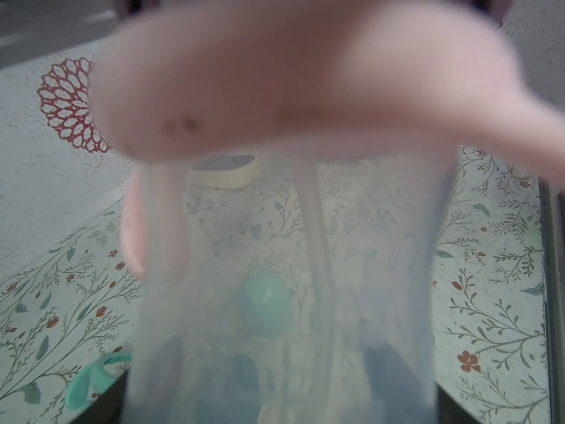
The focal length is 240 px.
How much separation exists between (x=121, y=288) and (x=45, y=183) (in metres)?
0.28

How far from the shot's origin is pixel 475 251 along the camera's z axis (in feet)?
1.02

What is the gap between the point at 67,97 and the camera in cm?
45.1

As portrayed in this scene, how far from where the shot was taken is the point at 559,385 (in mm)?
219

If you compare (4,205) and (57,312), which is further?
(4,205)

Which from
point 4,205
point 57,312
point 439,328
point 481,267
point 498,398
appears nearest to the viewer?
point 498,398

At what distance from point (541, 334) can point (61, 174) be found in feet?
2.51

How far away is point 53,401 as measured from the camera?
0.27 m

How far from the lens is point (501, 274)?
11.32 inches

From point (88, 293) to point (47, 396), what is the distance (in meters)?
0.13

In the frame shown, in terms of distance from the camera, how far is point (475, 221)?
34.3cm

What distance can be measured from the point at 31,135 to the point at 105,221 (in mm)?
186

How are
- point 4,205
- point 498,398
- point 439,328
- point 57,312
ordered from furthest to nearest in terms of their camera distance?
1. point 4,205
2. point 57,312
3. point 439,328
4. point 498,398

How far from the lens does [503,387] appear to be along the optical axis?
0.722 ft

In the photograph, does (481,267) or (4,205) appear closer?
(481,267)

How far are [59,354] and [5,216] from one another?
291mm

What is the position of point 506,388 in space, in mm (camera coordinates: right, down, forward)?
(204, 150, 219)

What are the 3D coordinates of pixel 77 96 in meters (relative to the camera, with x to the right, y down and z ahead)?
(-0.407, -0.214, 0.461)

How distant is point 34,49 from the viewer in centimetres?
40.1

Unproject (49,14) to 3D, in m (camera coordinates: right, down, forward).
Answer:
(-0.407, -0.325, 0.404)

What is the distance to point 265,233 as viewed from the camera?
0.35 meters

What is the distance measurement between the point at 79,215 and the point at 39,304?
7.79 inches

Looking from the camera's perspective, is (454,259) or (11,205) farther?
(11,205)
